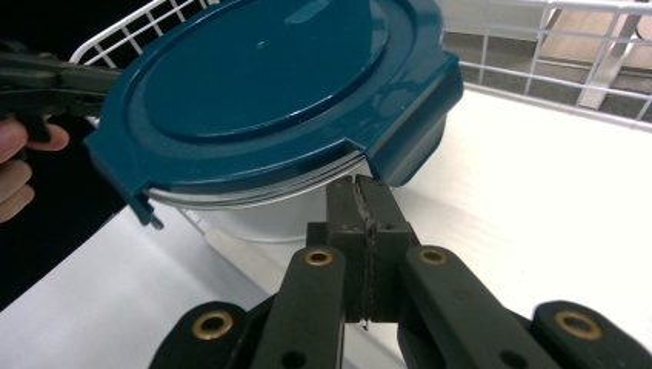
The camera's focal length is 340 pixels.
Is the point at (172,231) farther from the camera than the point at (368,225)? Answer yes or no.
Yes.
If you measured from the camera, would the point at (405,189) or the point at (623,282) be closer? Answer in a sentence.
Between the point at (405,189) and the point at (623,282), the one that comes first in depth is the point at (623,282).
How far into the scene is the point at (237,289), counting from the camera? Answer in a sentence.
Measured from the camera, the point at (237,289) is 37.7 cm away.
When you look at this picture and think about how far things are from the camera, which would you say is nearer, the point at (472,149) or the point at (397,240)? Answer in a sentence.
Measured from the camera, the closer of the point at (472,149) and the point at (397,240) is the point at (397,240).
